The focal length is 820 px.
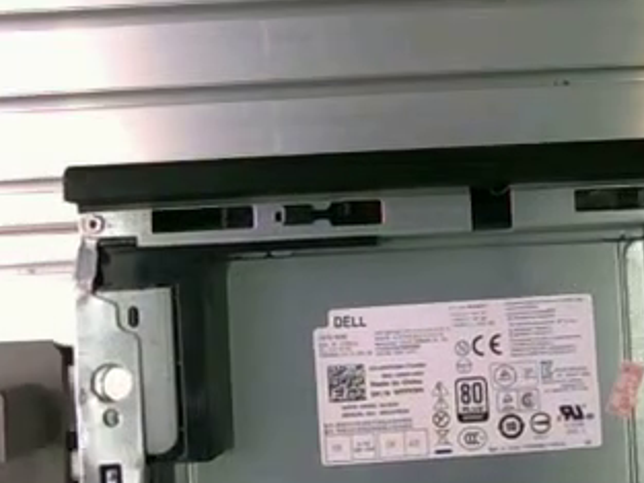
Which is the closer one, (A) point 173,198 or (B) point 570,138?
(A) point 173,198

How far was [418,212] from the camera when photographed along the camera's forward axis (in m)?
0.215

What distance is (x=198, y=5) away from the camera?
39.6 centimetres

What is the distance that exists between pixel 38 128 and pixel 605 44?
270 millimetres

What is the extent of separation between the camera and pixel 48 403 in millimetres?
378

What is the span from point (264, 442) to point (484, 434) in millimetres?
60

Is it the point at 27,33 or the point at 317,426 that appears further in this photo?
the point at 27,33

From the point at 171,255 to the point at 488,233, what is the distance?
8.4cm

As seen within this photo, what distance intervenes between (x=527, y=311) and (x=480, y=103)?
18.6 cm

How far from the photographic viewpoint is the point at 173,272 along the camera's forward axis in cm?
21.7

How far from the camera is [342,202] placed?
21.6cm

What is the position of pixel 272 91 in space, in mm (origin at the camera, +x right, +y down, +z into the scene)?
(-23, -70, 390)

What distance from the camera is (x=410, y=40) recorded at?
38.9 centimetres

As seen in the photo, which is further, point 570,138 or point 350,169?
point 570,138

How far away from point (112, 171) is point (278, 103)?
182 millimetres

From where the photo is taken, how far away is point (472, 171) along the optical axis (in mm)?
213

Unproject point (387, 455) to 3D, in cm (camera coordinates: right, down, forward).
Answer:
(1.8, 5.9, 21.9)

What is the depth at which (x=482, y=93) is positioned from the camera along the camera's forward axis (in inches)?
15.18

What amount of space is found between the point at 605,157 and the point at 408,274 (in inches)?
2.40

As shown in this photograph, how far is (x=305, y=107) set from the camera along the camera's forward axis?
38.9 centimetres

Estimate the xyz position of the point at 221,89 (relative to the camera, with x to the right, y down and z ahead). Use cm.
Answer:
(-4.7, -7.1, 39.1)
